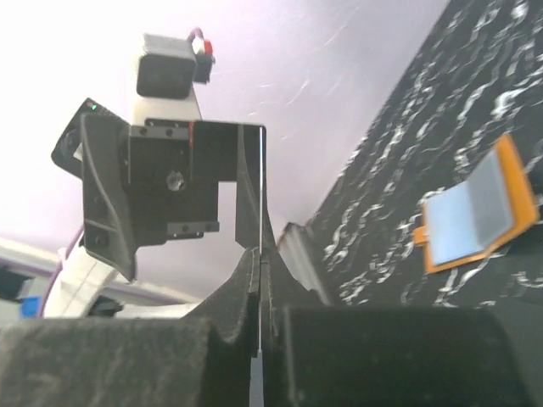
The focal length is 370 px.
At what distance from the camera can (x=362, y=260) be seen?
1.915 feet

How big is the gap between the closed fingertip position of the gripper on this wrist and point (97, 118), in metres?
0.175

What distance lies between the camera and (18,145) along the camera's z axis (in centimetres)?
66.8

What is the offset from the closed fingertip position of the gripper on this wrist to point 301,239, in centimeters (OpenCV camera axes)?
(6.9, 5.7, 64.8)

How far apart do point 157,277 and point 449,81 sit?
2.368 ft

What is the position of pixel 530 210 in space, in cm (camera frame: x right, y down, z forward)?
(23.5, 0.7, 33.3)

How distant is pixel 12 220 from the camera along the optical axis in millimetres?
727

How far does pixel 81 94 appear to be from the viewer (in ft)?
2.122

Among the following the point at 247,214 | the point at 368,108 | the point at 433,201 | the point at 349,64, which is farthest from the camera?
the point at 368,108

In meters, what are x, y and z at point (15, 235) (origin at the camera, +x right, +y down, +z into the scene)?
(-0.525, 0.065, 0.741)

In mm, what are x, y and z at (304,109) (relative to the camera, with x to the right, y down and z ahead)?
(66, -189, 746)

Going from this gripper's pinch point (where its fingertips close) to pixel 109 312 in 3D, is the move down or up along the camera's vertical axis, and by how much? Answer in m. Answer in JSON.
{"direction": "down", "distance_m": 0.169}

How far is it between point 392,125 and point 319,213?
0.226 meters

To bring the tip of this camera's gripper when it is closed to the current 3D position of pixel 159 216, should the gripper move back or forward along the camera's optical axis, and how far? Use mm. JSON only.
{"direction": "forward", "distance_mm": 142}

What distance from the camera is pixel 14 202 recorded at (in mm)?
712

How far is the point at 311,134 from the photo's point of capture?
2.537 ft

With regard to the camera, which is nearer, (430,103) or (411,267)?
(411,267)

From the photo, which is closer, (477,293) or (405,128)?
(477,293)

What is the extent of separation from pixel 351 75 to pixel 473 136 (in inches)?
12.52

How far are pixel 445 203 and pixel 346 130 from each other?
36.5 centimetres

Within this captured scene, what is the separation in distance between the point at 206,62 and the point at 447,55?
46.2 centimetres

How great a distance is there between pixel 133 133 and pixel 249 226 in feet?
0.367

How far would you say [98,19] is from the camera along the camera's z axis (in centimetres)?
60.6

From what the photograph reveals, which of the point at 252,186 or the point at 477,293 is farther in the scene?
the point at 477,293

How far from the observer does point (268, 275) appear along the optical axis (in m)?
0.107

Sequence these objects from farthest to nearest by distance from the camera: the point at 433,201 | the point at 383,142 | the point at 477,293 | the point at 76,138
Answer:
1. the point at 383,142
2. the point at 433,201
3. the point at 477,293
4. the point at 76,138

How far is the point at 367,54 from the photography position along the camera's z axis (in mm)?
716
